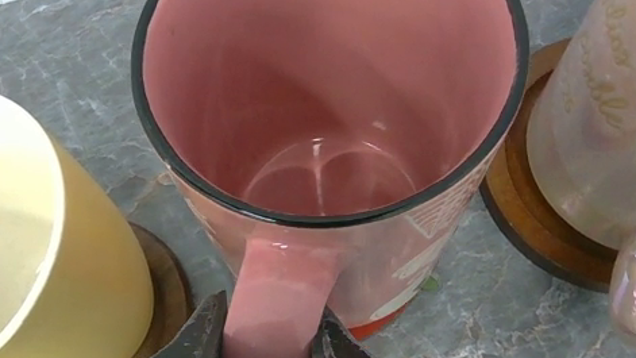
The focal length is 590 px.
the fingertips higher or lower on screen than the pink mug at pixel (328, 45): lower
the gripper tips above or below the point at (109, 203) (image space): below
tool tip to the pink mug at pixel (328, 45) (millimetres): 70
